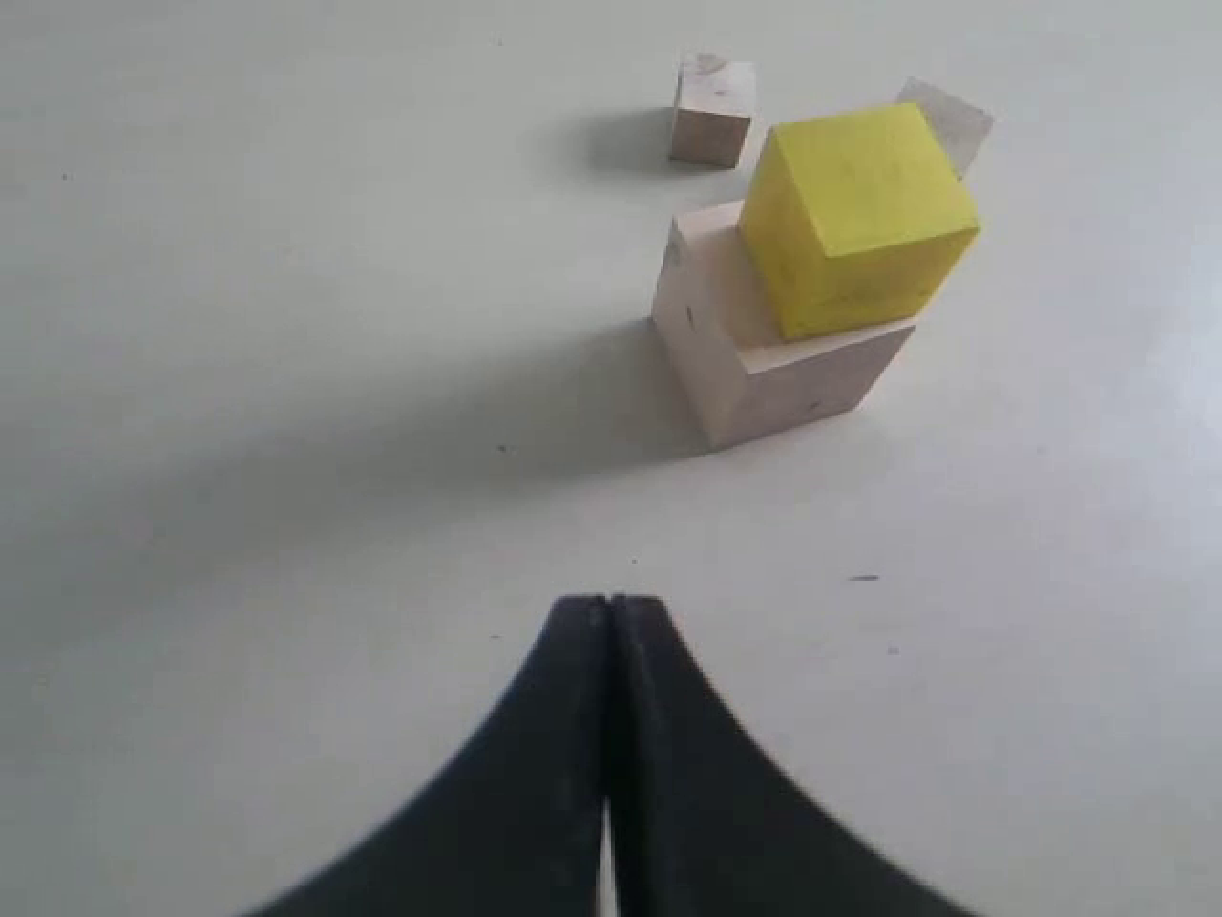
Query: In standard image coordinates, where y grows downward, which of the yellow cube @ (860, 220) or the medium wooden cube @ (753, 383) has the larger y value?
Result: the medium wooden cube
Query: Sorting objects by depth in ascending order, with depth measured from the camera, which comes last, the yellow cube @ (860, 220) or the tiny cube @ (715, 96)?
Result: the tiny cube
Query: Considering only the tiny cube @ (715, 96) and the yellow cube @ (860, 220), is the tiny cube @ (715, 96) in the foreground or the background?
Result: the background
